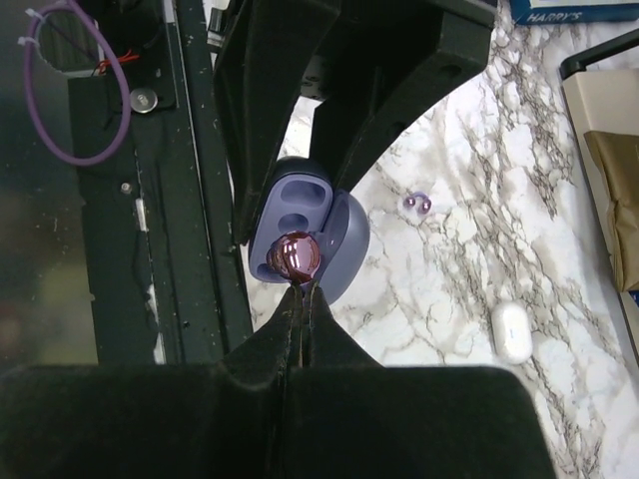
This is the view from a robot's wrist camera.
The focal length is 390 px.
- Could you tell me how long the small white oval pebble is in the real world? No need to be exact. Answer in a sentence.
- The longest side of the small white oval pebble is approximately 66 mm.
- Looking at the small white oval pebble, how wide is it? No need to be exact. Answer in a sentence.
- The estimated width of the small white oval pebble is 40 mm.
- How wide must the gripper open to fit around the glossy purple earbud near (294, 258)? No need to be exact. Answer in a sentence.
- The breadth of the glossy purple earbud near (294, 258) is about 18 mm.
